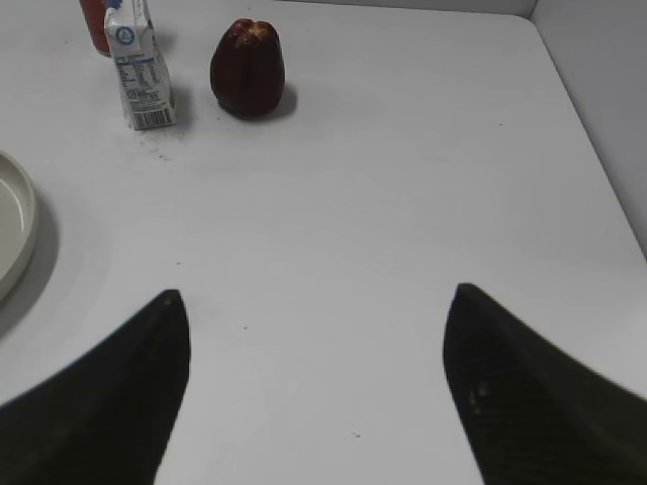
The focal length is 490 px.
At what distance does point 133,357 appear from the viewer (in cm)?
8.8

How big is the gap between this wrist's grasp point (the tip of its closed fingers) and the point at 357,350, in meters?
0.210

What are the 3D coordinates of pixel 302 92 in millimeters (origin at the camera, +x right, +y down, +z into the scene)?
(-23, -134, 505)

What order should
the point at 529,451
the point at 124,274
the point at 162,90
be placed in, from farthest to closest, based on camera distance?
the point at 162,90, the point at 124,274, the point at 529,451

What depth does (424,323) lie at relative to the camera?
0.335m

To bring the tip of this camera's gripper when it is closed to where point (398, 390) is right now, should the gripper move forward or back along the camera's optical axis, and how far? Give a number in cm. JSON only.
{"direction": "forward", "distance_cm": 18.4}

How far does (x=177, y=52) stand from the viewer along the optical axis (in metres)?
0.550

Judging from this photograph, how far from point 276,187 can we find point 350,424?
0.202 m

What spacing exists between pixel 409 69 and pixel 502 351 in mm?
484

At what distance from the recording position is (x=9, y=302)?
13.48 inches

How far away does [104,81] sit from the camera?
0.513 meters

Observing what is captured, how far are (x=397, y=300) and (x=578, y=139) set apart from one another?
253 mm

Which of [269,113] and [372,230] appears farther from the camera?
[269,113]

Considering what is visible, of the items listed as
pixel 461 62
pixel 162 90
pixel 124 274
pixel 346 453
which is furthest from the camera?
pixel 461 62

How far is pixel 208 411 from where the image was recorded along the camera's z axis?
0.297 m

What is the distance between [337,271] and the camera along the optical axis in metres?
0.362

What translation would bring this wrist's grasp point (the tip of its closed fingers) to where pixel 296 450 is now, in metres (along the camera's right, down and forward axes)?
(-0.015, 0.103, 0.162)

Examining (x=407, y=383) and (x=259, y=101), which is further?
(x=259, y=101)

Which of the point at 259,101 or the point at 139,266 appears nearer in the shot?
the point at 139,266

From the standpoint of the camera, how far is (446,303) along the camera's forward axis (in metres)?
0.346

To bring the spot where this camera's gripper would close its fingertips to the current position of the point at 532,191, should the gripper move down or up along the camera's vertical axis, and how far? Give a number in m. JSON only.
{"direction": "up", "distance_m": 0.053}

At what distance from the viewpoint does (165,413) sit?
104 millimetres

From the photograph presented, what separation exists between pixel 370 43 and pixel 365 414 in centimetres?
41.5

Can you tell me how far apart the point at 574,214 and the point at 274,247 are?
24.2 cm

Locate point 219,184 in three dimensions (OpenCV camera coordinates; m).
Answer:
(-0.089, -0.034, 0.418)

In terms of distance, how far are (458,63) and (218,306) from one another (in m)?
0.375

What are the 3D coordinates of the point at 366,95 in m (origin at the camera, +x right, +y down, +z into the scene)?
(0.041, -0.130, 0.501)
